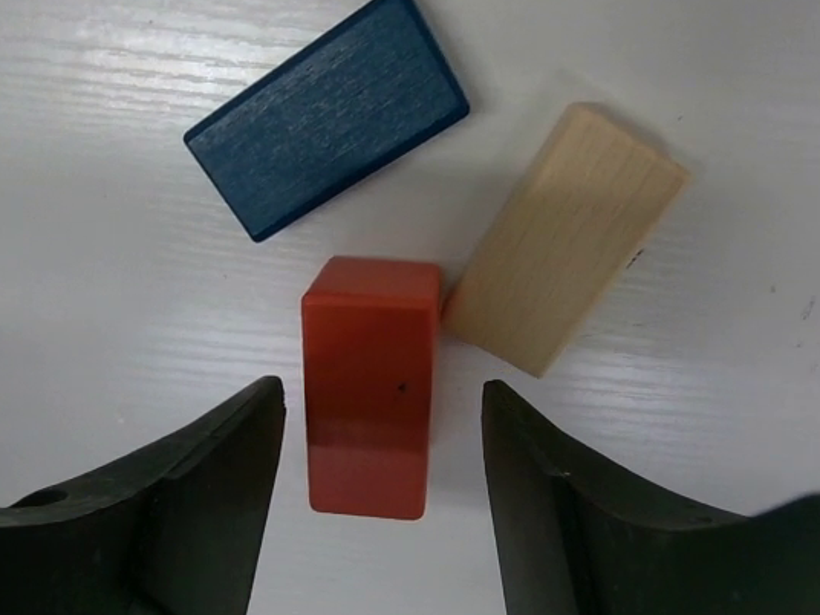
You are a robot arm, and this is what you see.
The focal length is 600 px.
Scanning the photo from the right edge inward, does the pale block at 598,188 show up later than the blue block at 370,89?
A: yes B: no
B: no

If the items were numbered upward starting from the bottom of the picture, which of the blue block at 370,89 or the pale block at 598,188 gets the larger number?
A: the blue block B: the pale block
A: the blue block

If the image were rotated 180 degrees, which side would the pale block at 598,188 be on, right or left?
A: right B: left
B: left

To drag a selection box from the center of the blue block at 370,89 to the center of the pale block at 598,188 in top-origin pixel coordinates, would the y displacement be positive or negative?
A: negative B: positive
B: positive

